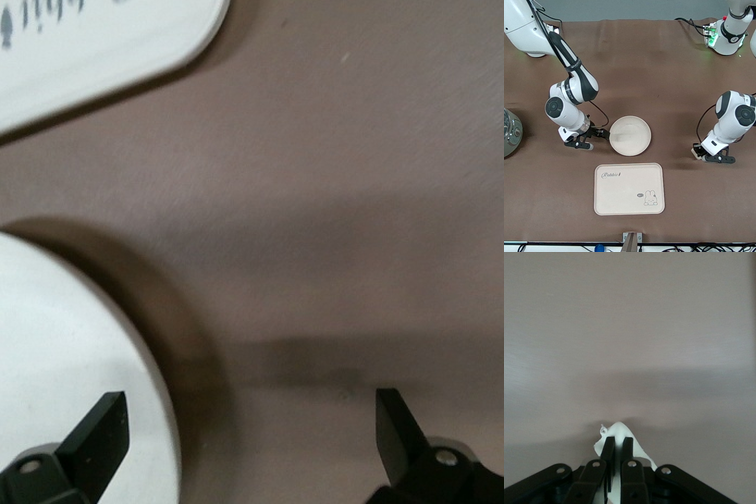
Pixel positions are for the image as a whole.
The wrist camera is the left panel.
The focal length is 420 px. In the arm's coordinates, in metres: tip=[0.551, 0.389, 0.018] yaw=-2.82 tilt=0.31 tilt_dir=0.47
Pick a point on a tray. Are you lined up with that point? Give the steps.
Tray: pixel (60, 47)
Where the gripper would land: (267, 376)
Gap right in the image ≈ -0.085 m
Gap up in the image ≈ 0.139 m
Image right, in the arm's axes = (cos(yaw), sin(yaw)) = (cos(-2.82), sin(-2.82)) = (-0.949, -0.316)
Image up, in the arm's axes = (-sin(yaw), cos(yaw)) = (0.316, -0.949)
Move = gap right * image right + gap up * image up = -0.085 * (-0.949, -0.316) + 0.139 * (0.316, -0.949) = (0.125, -0.105) m
Target = tip + move = (0.551, 0.389) + (0.125, -0.105) = (0.676, 0.284) m
Length of the move = sqrt(0.125^2 + (-0.105)^2) = 0.163 m
Lined up (within 0.02 m)? 0.163 >= 0.02, so no
